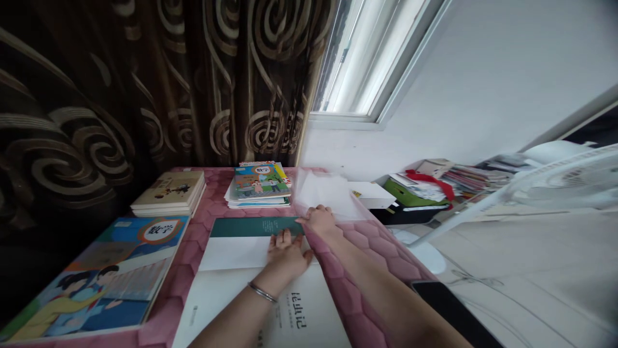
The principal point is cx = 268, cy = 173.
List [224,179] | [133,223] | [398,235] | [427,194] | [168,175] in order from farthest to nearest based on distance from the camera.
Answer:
[398,235] → [427,194] → [224,179] → [168,175] → [133,223]

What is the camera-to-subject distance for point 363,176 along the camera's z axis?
1.21 metres

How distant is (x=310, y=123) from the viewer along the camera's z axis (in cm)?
85.3

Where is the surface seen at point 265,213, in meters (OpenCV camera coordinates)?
(-0.009, 0.174, 0.502)

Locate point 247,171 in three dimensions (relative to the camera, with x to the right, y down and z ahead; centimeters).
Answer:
(-9.1, -1.2, 67.5)

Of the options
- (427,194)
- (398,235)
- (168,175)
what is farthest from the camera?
(398,235)

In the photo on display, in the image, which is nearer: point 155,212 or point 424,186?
point 155,212

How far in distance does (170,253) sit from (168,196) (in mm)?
193

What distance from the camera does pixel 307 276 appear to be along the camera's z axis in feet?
1.04

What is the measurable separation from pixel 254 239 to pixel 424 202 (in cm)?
136.3

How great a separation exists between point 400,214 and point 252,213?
130.4 centimetres

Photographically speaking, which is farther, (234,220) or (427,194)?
(427,194)

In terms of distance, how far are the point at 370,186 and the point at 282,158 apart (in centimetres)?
72.0

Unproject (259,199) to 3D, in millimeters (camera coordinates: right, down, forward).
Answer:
(-33, 121, 531)

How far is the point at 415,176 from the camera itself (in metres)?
1.17

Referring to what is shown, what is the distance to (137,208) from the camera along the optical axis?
0.42 m

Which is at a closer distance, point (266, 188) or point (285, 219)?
point (285, 219)

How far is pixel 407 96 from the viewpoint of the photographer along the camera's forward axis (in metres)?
0.80

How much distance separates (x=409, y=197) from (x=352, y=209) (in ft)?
3.16

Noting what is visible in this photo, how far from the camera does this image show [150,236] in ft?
1.27

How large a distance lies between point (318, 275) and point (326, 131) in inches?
34.20

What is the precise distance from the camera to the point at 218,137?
2.160 ft

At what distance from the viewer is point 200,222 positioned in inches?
18.32
